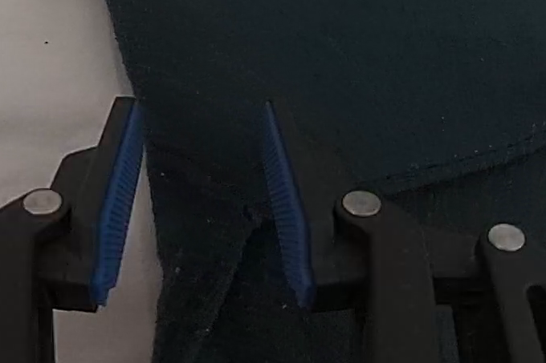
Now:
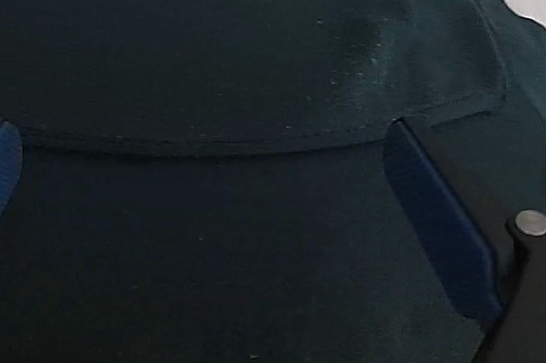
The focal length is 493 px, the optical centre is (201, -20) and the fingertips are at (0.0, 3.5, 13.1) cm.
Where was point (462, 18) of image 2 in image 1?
out of view
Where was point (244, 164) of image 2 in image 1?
out of view
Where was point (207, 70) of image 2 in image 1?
[504, 63]
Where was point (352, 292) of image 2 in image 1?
out of view
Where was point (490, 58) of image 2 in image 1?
out of view
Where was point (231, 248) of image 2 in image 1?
out of view
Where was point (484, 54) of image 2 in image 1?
out of view
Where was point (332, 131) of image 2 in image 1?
out of view
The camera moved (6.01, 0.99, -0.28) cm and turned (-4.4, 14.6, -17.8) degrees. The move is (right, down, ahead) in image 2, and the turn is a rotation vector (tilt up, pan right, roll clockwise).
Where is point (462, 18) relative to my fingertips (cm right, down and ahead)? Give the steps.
In image 1: out of view, so can't triangulate
Estimated depth ≈ 31.9 cm
Right of the camera ≈ 18.8 cm
Down from the camera ≈ 2.7 cm
From the fingertips = (right, down, depth) − fingertips = (18.8, 2.7, 31.9) − (0.0, 3.5, 13.1) = (18.8, -0.8, 18.8) cm
Between the fingers? no
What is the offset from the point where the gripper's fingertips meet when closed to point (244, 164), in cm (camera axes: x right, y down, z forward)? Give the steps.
In image 1: out of view, so can't triangulate
Estimated depth ≈ 18.4 cm
Right of the camera ≈ 1.7 cm
Down from the camera ≈ 7.3 cm
From the fingertips = (right, down, depth) − fingertips = (1.7, 7.3, 18.4) − (0.0, 3.5, 13.1) = (1.7, 3.8, 5.3) cm
Between the fingers? no
